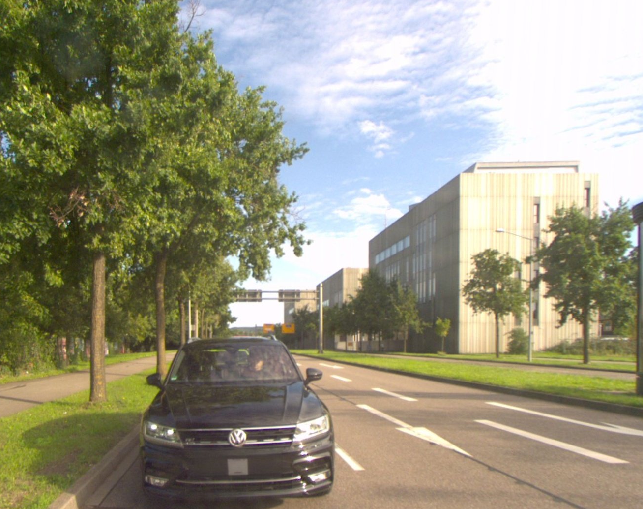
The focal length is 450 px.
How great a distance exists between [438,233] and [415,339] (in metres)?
17.0

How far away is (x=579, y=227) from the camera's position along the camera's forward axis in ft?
111

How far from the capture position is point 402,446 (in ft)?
22.7

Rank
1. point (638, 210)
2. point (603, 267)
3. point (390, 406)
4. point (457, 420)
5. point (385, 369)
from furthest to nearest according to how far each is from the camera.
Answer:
point (603, 267) → point (385, 369) → point (638, 210) → point (390, 406) → point (457, 420)

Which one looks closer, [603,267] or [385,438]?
[385,438]

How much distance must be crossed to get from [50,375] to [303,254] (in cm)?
1168

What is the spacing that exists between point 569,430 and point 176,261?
55.4ft

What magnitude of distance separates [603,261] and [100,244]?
30.8m

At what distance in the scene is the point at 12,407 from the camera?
9.01m

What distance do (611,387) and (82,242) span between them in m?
14.9

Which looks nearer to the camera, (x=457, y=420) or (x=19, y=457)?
(x=19, y=457)

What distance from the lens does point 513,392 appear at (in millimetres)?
13142

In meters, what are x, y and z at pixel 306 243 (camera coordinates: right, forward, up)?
(-0.76, 17.53, 0.34)

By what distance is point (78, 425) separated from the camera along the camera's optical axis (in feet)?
23.2

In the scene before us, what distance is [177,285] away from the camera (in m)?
22.9

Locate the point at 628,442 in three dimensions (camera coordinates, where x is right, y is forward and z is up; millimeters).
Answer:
(4565, 7578, -2942)

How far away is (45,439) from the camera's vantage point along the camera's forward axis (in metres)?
6.24

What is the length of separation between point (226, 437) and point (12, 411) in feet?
27.2

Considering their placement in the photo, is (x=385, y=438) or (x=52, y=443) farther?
(x=385, y=438)

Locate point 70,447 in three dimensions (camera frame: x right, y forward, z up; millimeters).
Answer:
(-3752, 5695, -2819)

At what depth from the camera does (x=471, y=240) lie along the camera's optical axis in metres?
65.1

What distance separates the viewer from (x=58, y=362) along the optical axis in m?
18.6

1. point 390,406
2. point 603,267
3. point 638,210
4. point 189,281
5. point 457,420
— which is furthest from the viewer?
point 603,267
